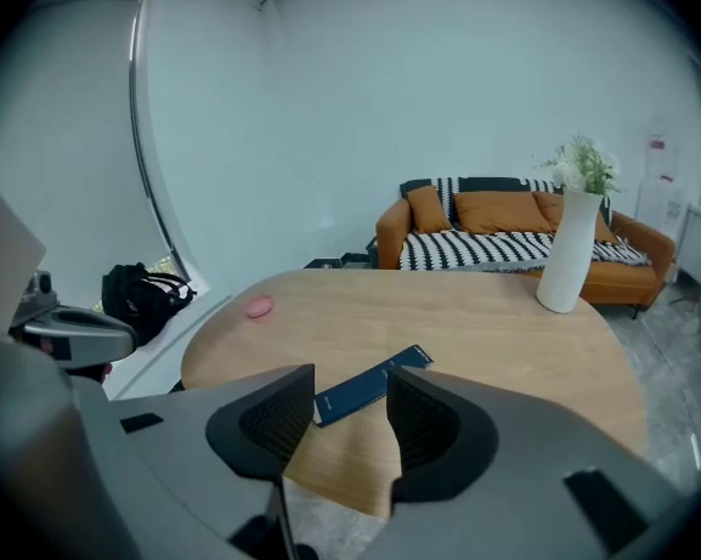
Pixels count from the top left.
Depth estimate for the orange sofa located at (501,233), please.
Roughly 71.6 centimeters

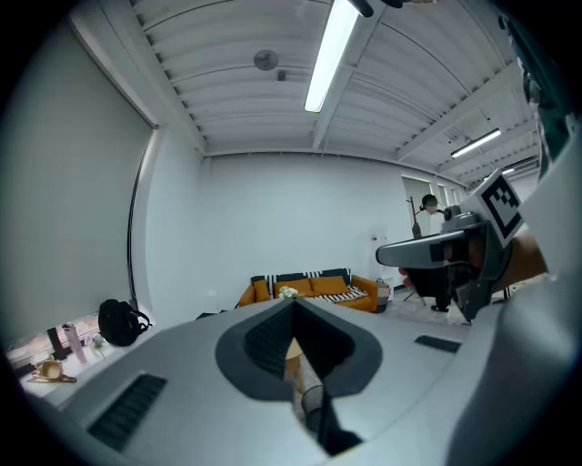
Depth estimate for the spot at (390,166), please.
Roughly 242.7 centimeters

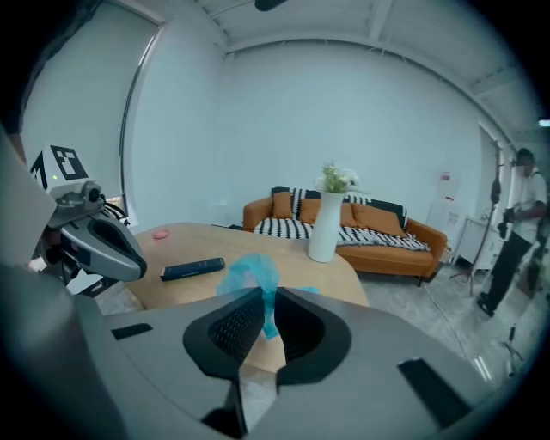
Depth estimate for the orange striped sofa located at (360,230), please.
Roughly 90.8 centimeters

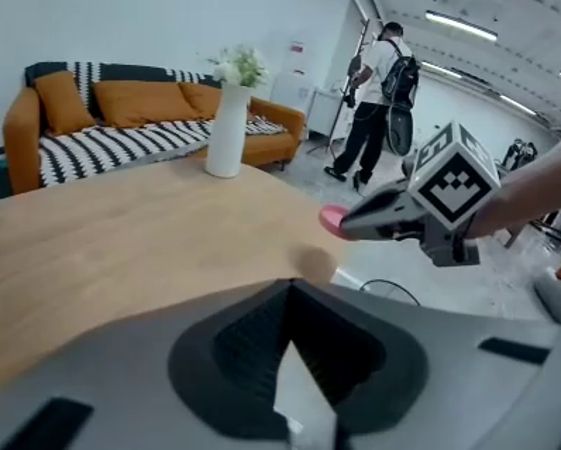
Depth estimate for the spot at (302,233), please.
Roughly 43.4 centimeters

